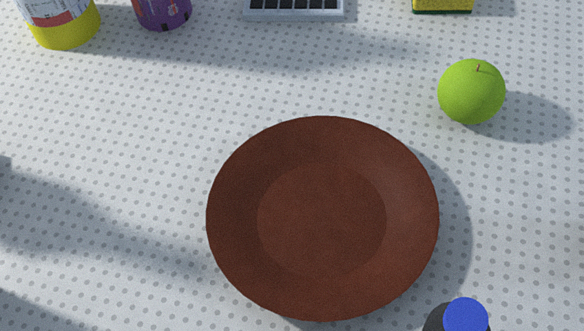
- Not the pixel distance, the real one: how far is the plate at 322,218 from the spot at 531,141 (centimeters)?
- approximately 24.4 centimetres
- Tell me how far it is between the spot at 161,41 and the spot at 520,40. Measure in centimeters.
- approximately 44.5 centimetres
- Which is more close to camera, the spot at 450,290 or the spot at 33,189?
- the spot at 450,290
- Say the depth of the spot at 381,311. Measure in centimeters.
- approximately 54.9 centimetres
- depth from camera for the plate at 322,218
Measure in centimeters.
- approximately 60.0 centimetres
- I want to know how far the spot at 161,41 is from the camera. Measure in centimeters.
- approximately 75.7 centimetres
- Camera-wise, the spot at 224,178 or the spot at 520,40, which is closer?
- the spot at 224,178
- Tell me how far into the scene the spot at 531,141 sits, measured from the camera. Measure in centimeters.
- approximately 64.0 centimetres
